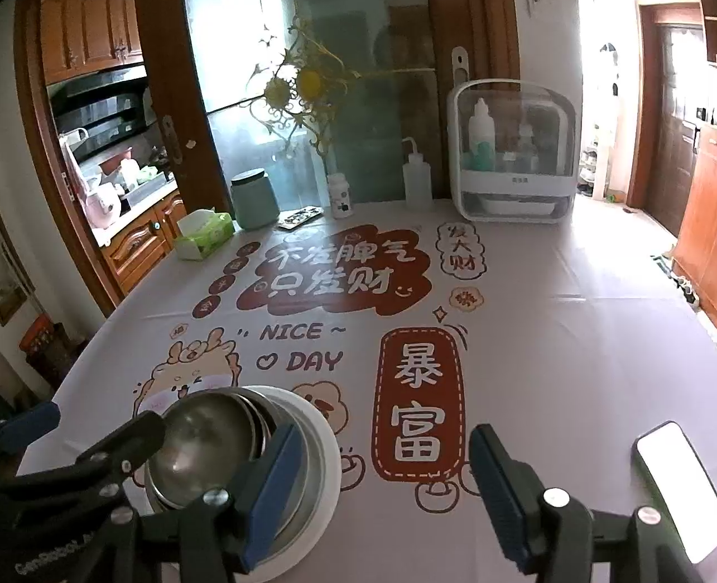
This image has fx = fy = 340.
Operator: what depth is the bowls at (205, 436) at
(in inches)
Robot: 9.9 in
